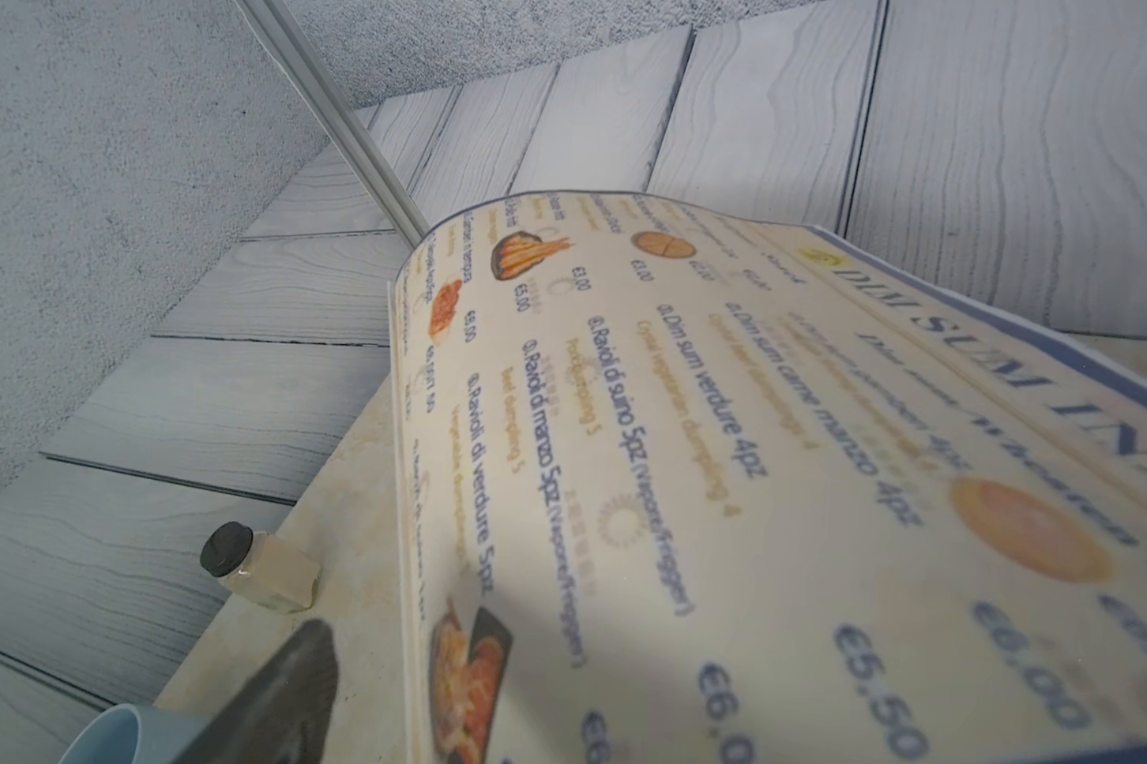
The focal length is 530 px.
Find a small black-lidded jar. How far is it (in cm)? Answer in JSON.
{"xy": [260, 564], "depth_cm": 45.4}
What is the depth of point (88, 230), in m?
0.486
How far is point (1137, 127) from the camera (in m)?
0.298
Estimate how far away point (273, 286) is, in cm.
61.2
